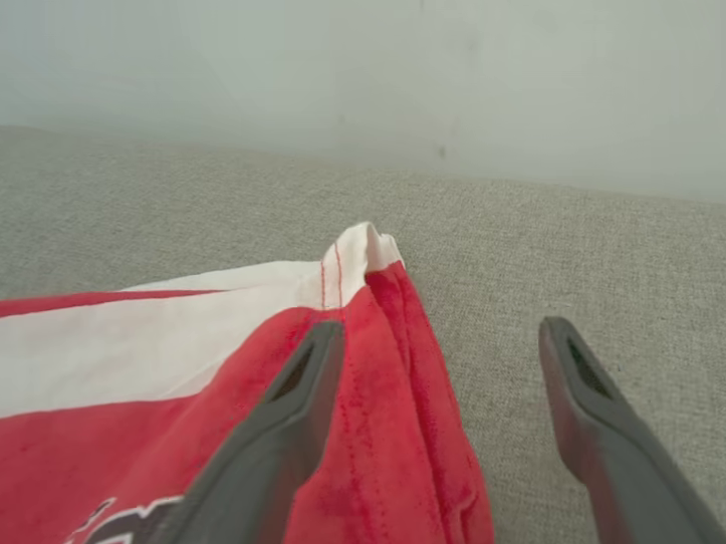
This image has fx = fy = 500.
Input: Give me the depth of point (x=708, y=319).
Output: 16.8 cm
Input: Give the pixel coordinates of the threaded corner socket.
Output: Threaded corner socket not found
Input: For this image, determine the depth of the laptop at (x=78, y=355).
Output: Not in frame
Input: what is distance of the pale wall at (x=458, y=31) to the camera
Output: 32.9 cm
